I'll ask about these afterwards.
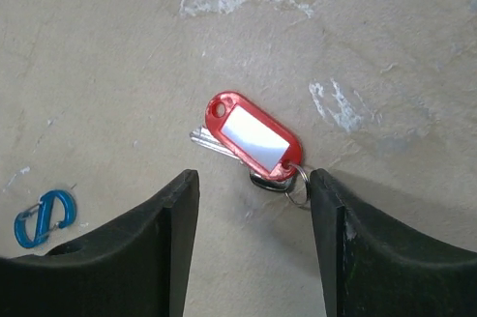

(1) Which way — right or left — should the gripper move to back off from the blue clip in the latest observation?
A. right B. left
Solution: A
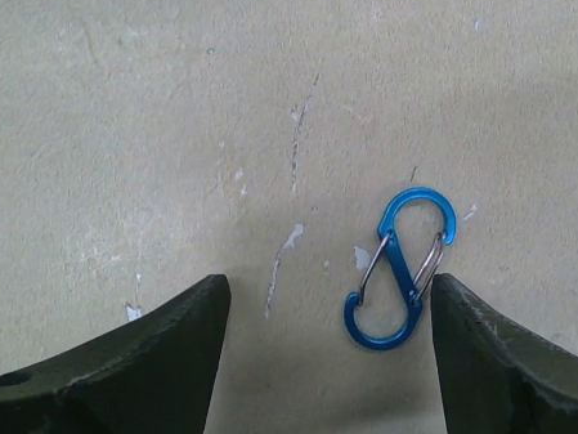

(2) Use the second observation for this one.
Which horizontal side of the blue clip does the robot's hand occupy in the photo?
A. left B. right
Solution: A
